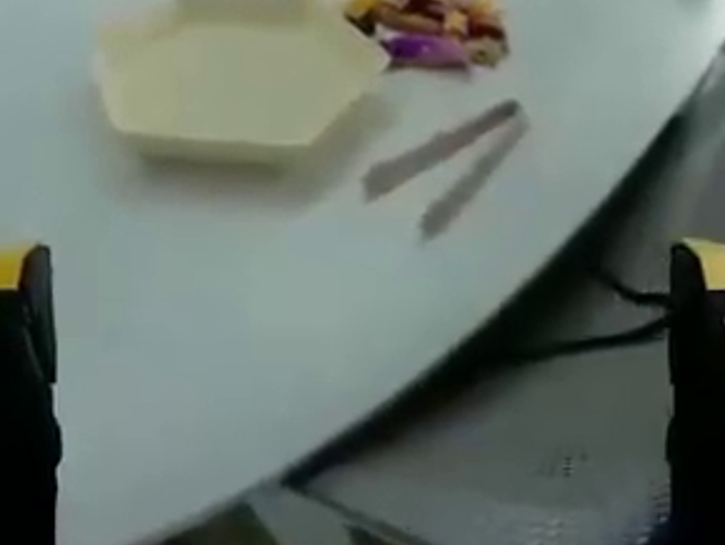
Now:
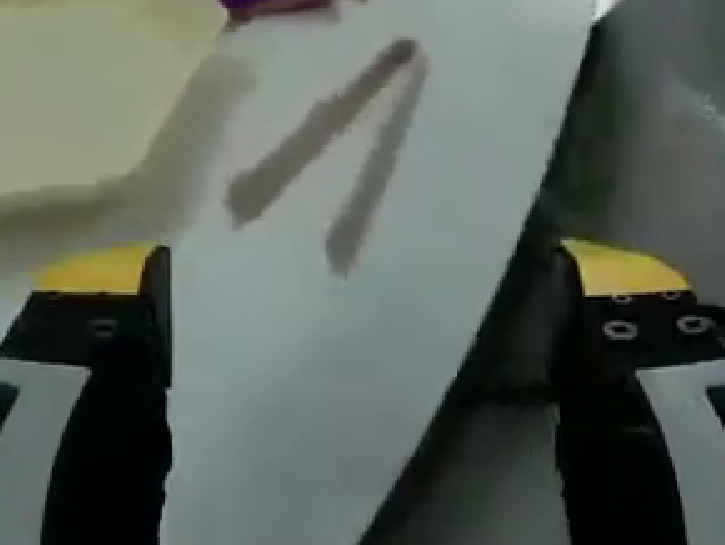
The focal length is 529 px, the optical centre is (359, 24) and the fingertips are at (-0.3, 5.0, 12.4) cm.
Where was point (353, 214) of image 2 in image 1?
[443, 210]
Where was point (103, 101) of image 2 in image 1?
[288, 103]
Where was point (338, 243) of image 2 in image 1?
[427, 226]
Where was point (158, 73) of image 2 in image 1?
[334, 88]
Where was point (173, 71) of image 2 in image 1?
[345, 89]
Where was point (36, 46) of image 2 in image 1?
[240, 56]
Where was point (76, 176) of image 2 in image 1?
[267, 139]
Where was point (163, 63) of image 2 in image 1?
[339, 83]
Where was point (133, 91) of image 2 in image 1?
[311, 100]
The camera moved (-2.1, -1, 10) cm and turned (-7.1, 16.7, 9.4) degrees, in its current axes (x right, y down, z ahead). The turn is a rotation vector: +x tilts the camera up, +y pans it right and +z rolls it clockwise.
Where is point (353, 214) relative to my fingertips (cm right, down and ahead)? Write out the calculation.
Match in image 1: (443, 210)
Lens distortion: small
Without the rotation = (443, 210) rotated by (7.1, -16.7, -9.4) degrees = (311, 134)
Disparity in y = 134 - 214 = -80 px
Pixels from centre = 134 - 24 = 110 px
Depth = (focal length · move down - pixels from centre · move ahead) / disparity = (529 · (-1) - 110 · 10) / (-80) = (-529 - 1100) / (-80) = -1629 / (-80) = 20.4 cm
Right of the camera ≈ -0.3 cm
Down from the camera ≈ 7.7 cm
From the fingertips = (right, down, depth) - fingertips = (-0.3, 7.7, 20.4) - (-0.3, 5.0, 12.4) = (0.0, 2.7, 8.0) cm
Between the fingers? no
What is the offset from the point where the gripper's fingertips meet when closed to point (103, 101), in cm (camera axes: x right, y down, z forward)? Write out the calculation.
Match in image 1: (288, 103)
Lens distortion: too large to triangulate
Estimated depth ≈ 23.0 cm
Right of the camera ≈ -12.3 cm
Down from the camera ≈ 3.7 cm
From the fingertips = (right, down, depth) - fingertips = (-12.3, 3.7, 23.0) - (-0.3, 5.0, 12.4) = (-12.0, -1.3, 10.6) cm
Between the fingers? no
